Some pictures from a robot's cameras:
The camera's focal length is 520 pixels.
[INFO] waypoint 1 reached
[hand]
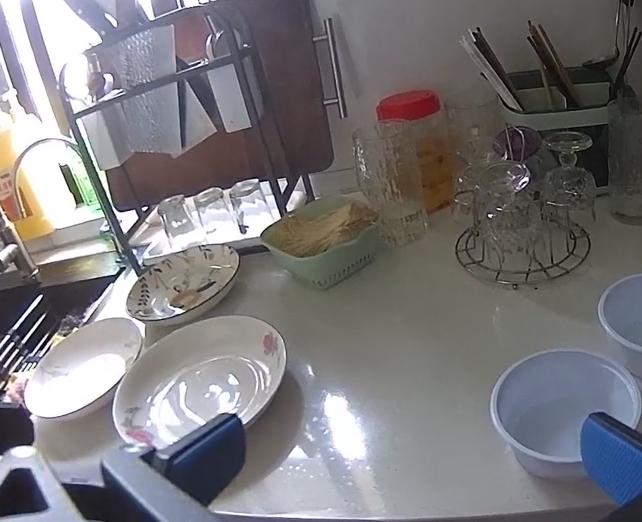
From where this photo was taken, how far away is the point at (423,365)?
Approx. 19.8 inches
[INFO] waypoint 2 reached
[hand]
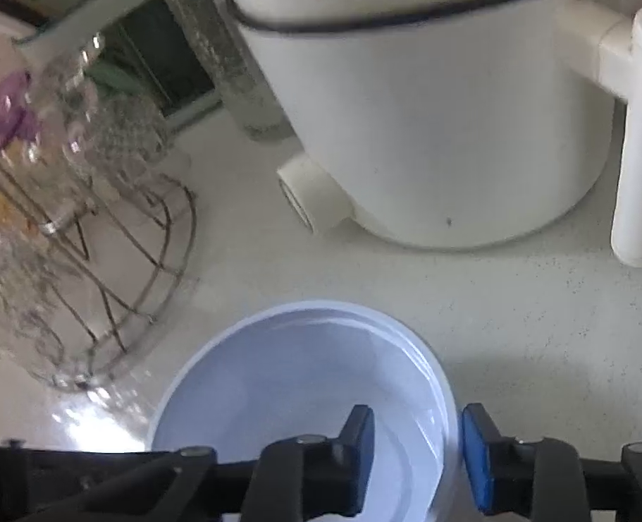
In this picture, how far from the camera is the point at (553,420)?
Approx. 7.3 inches
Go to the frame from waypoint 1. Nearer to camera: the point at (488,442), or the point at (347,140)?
The point at (488,442)
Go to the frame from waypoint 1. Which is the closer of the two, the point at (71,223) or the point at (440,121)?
The point at (440,121)
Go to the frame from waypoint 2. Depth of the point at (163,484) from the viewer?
Approx. 3.2 inches
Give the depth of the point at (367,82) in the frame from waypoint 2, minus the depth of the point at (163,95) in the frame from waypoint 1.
-20.4 inches
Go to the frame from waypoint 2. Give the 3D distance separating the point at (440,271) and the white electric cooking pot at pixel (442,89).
Approx. 4.0 inches
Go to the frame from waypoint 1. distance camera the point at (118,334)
Approx. 26.6 inches
